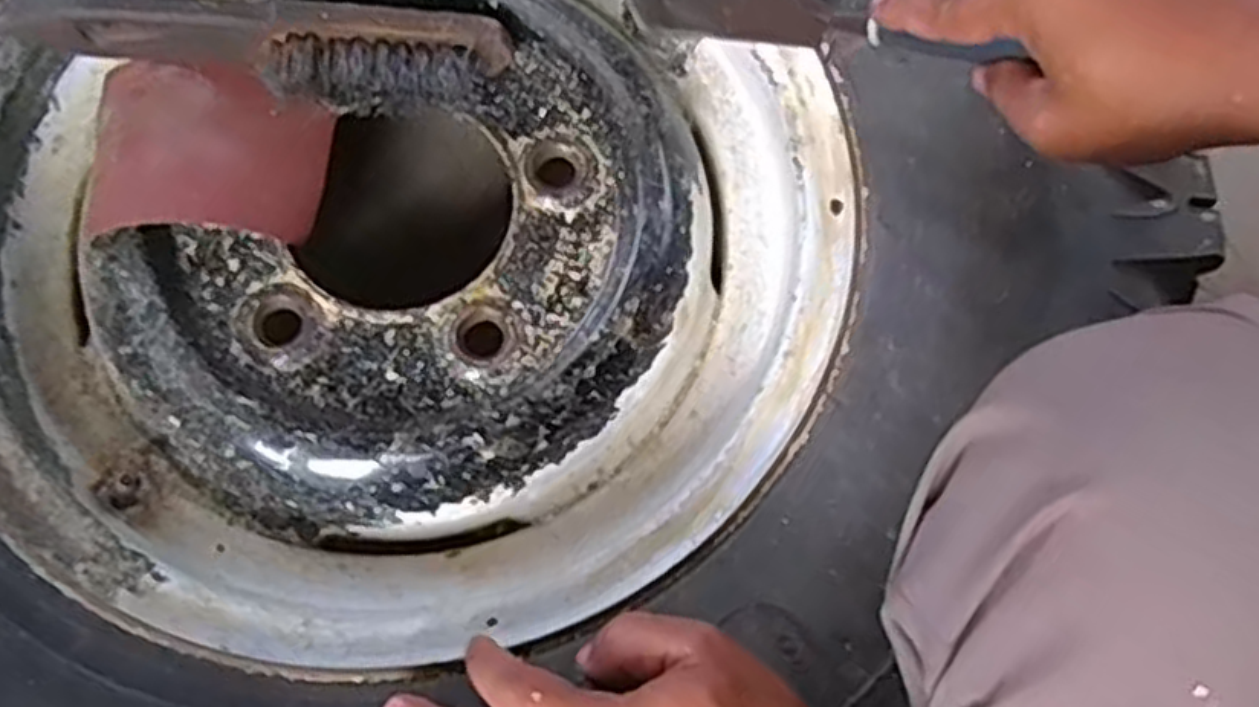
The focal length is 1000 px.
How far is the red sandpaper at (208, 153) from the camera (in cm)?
48.7
